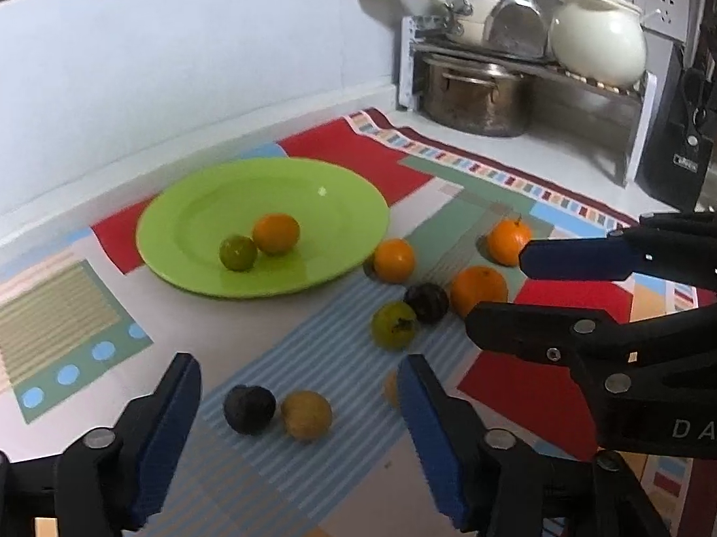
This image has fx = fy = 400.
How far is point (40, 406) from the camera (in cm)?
20.8
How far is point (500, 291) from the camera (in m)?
0.243
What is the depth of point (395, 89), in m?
0.621
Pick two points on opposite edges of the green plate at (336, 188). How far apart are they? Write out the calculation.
Physical size ≈ 21.6 cm
Edges: (135, 239), (390, 216)
Apparent size = √((390 − 135)² + (239 − 216)²) = 256 px
